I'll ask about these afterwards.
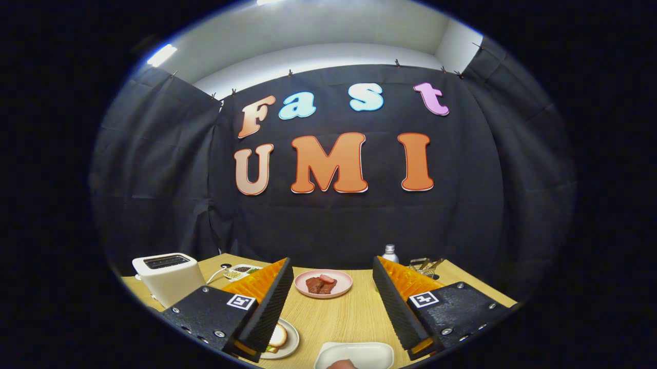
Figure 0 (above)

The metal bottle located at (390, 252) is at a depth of 17.0in.
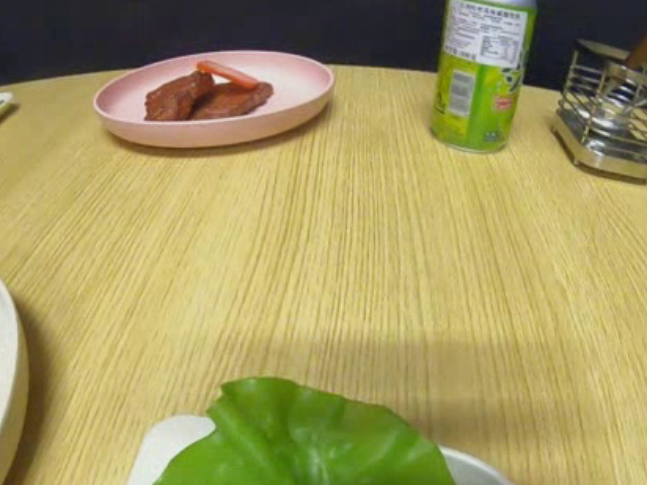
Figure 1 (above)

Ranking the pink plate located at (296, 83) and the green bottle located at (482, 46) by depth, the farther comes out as the pink plate.
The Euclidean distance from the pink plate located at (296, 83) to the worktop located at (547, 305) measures 13.1in.
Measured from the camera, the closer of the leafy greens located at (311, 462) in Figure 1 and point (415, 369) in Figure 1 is the leafy greens located at (311, 462) in Figure 1.
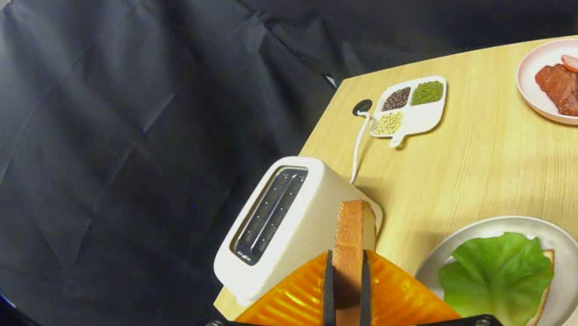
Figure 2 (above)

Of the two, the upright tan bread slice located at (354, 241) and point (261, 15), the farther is point (261, 15).
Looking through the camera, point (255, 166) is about 40.8in away.
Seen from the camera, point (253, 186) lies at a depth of 40.5in.
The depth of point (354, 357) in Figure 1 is 8.4in.
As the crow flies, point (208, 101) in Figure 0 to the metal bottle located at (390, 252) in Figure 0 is 69.7in.
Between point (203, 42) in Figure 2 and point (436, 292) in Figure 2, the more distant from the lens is point (203, 42) in Figure 2.
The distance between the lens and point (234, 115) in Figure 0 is 40.5in.
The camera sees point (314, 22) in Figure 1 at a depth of 23.7in.
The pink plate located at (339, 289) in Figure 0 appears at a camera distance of 18.0in.
